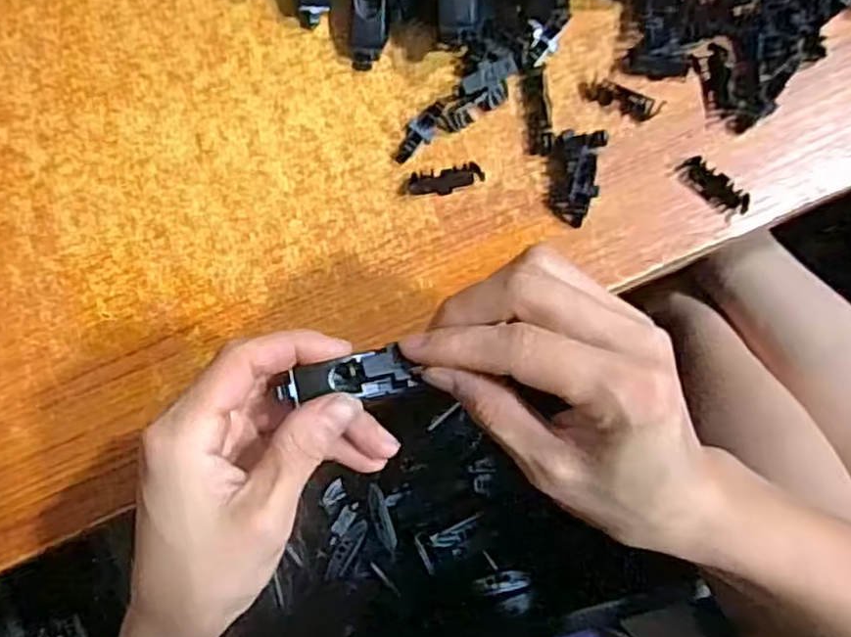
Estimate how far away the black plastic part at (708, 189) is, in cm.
34.6
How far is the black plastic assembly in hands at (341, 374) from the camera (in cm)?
26.3
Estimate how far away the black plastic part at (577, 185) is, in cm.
34.9
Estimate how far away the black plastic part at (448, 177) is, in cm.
35.6
